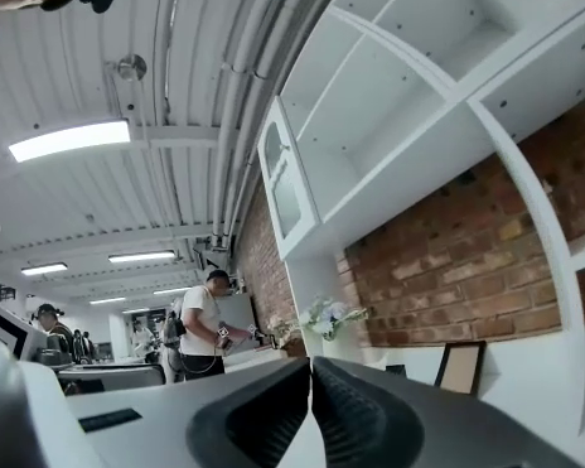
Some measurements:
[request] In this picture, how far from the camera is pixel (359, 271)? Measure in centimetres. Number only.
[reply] 77.2
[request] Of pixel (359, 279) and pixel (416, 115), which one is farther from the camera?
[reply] pixel (359, 279)
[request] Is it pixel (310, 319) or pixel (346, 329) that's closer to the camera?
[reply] pixel (310, 319)
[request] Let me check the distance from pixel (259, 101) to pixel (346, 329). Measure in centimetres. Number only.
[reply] 157.5
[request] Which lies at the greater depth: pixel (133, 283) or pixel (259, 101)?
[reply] pixel (133, 283)
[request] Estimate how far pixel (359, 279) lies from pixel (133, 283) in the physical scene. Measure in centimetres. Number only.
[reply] 517.1
